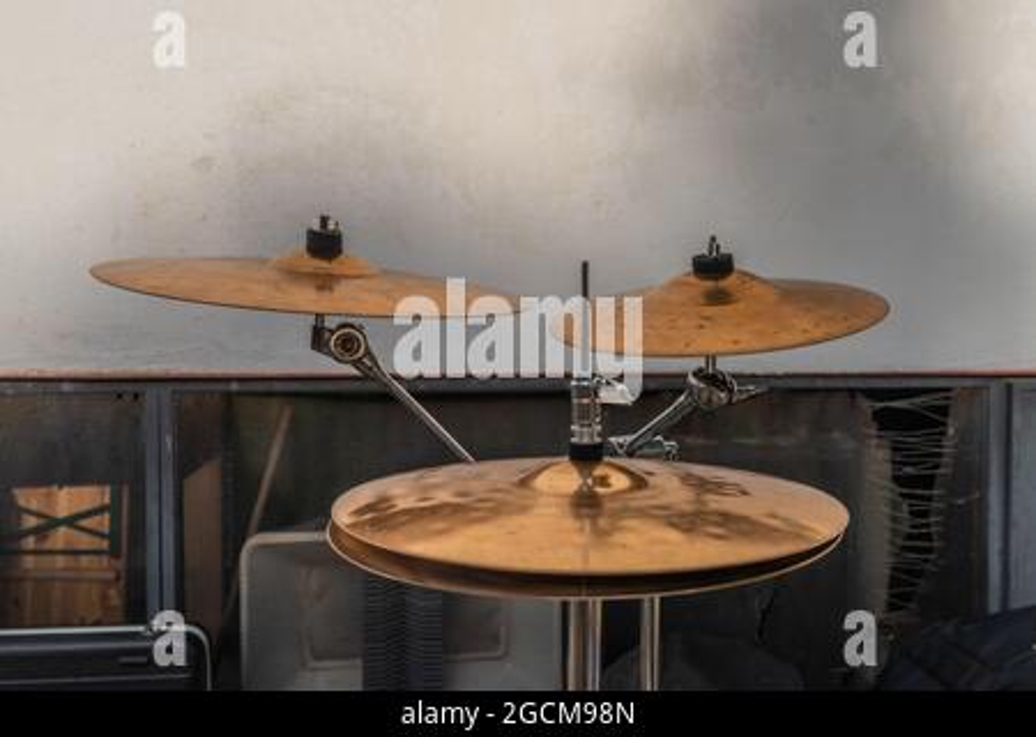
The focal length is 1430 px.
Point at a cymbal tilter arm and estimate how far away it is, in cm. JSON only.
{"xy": [369, 367], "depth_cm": 122.8}
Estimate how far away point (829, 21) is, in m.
1.587
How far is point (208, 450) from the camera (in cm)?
156.5
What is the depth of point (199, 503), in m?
1.569
